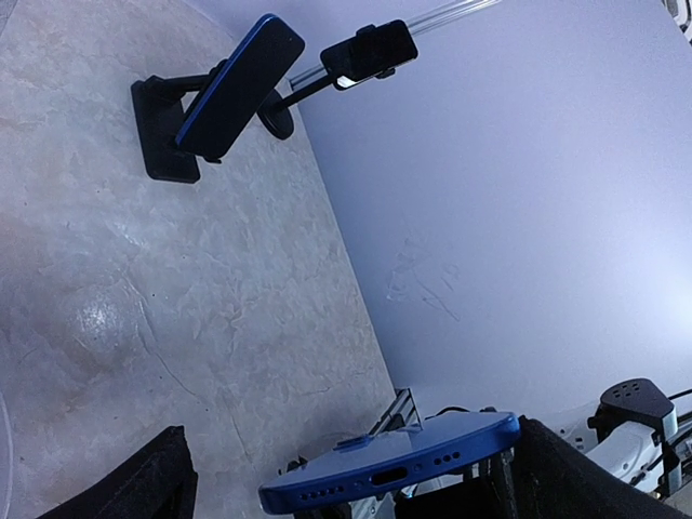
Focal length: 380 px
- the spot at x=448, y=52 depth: 0.74 metres.
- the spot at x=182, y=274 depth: 0.32 metres.
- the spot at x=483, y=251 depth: 0.72 metres.
